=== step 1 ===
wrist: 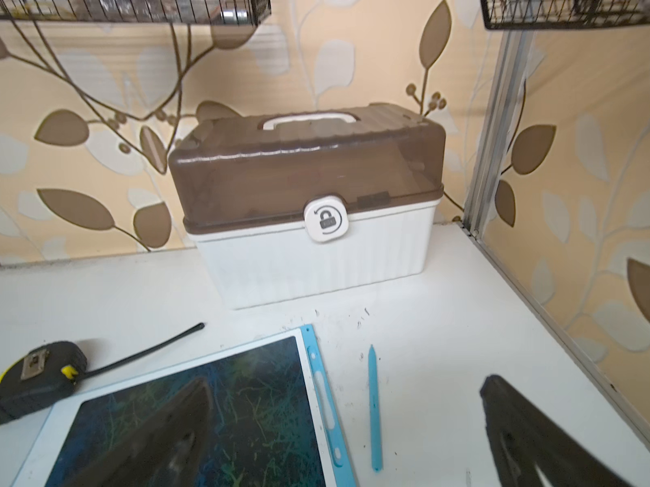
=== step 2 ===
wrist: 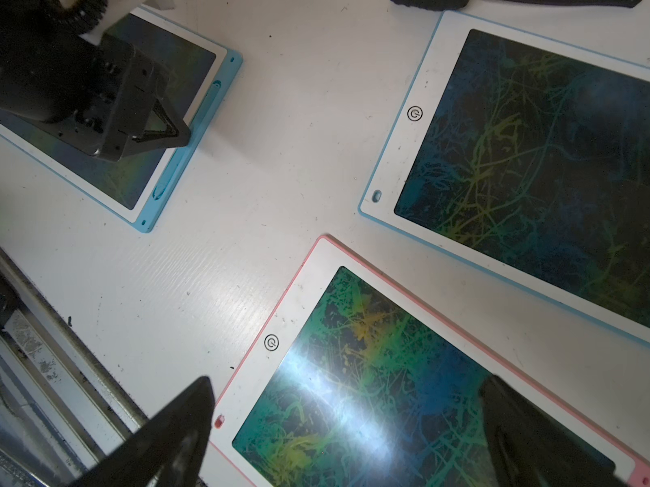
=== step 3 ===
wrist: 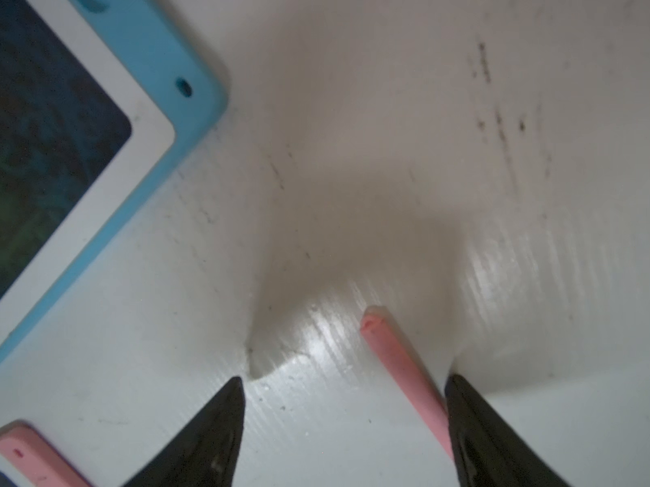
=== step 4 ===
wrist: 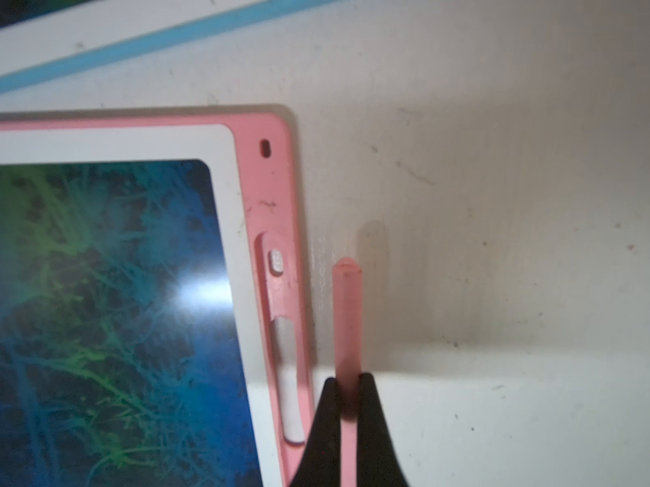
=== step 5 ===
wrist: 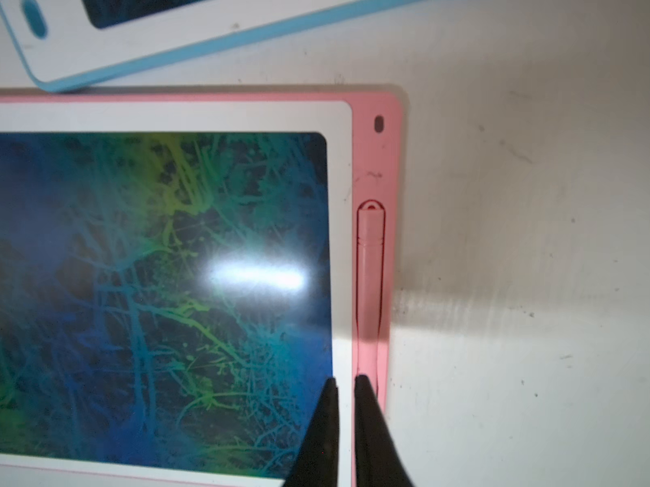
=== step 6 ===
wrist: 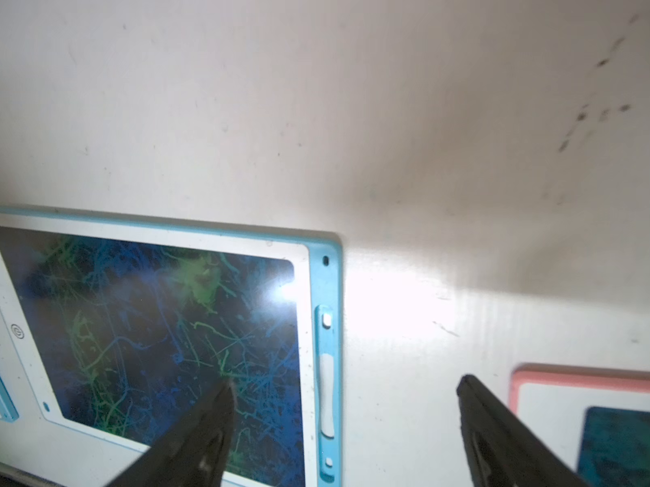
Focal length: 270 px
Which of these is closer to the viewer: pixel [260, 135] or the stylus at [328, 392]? pixel [260, 135]
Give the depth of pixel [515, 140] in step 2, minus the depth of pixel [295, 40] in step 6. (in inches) 4.0 in
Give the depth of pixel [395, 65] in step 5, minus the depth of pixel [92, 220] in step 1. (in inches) -17.3 in
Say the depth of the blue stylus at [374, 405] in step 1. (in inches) 10.9 in
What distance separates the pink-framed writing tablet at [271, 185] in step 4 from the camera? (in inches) 3.4 in
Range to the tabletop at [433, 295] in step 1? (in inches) 15.4 in
